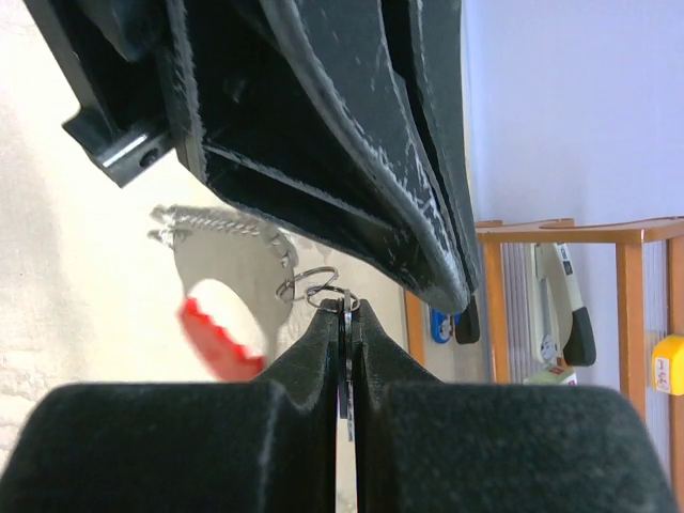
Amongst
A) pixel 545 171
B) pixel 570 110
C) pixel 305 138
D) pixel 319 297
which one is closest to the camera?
pixel 305 138

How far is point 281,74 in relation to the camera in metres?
0.08

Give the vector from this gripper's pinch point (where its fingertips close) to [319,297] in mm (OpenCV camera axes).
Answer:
(-35, 27, 362)

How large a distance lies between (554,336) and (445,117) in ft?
1.50

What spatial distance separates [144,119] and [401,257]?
0.243 feet

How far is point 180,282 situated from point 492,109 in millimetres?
509

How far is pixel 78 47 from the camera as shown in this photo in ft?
0.25

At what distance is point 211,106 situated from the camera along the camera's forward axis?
0.282 ft

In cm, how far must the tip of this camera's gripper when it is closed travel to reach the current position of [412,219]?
6.3

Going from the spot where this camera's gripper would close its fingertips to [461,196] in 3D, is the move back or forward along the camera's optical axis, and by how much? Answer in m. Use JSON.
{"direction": "back", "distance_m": 0.047}

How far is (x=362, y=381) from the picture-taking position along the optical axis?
0.257 feet

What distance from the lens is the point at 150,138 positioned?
104mm

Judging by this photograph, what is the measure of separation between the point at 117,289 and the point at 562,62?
23.40 inches

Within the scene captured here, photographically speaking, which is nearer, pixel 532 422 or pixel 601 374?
pixel 532 422

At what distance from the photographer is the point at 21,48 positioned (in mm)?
347

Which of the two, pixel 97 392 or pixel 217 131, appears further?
pixel 217 131

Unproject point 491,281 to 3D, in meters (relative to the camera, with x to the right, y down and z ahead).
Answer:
(0.151, 0.021, 0.445)

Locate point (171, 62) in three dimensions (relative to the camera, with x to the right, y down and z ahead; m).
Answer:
(-0.033, -0.037, 0.077)

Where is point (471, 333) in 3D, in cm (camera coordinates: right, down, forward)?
(16.5, 9.6, 56.2)

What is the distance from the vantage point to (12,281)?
1.147 ft

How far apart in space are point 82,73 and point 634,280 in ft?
1.23

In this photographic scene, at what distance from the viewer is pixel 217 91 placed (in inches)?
3.30

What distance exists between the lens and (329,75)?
0.06 meters

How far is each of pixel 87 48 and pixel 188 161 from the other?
0.04 m

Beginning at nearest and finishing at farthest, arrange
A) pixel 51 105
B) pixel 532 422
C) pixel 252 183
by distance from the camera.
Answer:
pixel 532 422 < pixel 252 183 < pixel 51 105

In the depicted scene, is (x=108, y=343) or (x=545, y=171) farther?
(x=545, y=171)

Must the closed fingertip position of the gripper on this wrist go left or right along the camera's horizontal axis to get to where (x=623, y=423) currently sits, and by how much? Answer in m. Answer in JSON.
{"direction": "right", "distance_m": 0.022}
